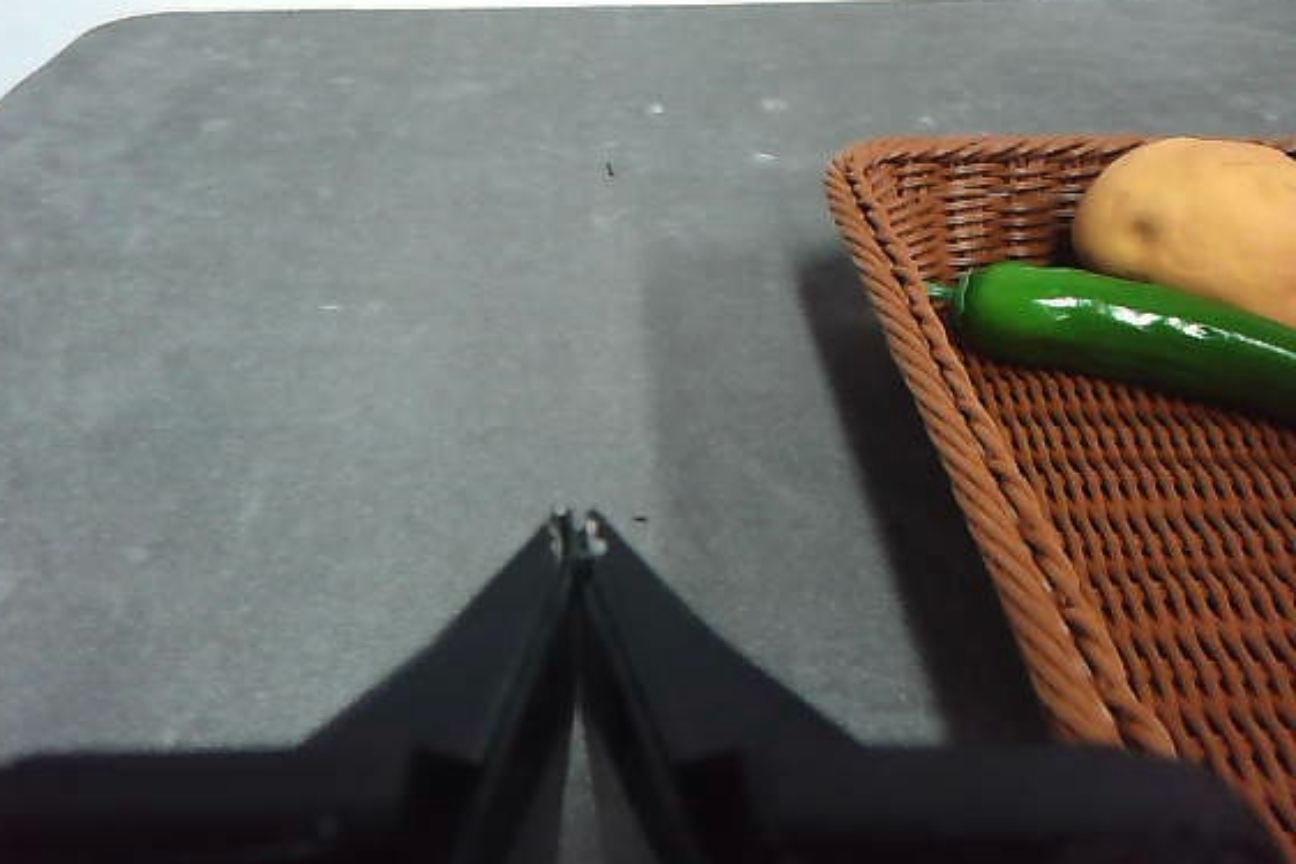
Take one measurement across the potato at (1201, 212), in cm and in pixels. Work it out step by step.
True size ≈ 5.0 cm
Endpoints: (1180, 286), (1221, 142)
Apparent size = √((1221 - 1180)² + (286 - 142)²) = 150 px
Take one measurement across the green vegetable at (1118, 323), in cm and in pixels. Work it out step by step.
True size ≈ 3.1 cm
Endpoints: (1107, 377), (1127, 282)
Apparent size = √((1127 - 1107)² + (377 - 282)²) = 97 px
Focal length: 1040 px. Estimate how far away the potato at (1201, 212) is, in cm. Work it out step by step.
Distance = focal length · true size / apparent size = 1040 · 5.0 / 150 = 34.7 cm
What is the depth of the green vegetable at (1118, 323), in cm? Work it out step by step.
Distance = focal length · true size / apparent size = 1040 · 3.1 / 97 = 33.2 cm
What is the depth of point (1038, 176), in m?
0.380
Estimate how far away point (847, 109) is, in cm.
58.0
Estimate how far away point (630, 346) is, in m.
0.384
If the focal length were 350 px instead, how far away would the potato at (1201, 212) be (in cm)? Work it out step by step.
Distance = focal length · true size / apparent size = 350 · 5.0 / 150 = 11.7 cm
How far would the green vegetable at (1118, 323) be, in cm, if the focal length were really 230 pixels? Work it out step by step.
Distance = focal length · true size / apparent size = 230 · 3.1 / 97 = 7.4 cm
